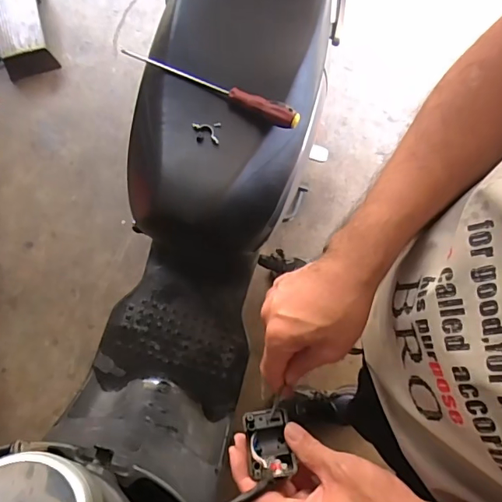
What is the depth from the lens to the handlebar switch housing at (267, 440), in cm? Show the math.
Opposite edges: (266, 409), (277, 478)
True size across the view ≈ 6.2 cm
Size in the image = √((277 - 266)² + (478 - 409)²) = 70 px
Focal length ≈ 450 px
Distance from the camera = focal length · true size / size in the image = 450 · 6.2 / 70 = 39.9 cm
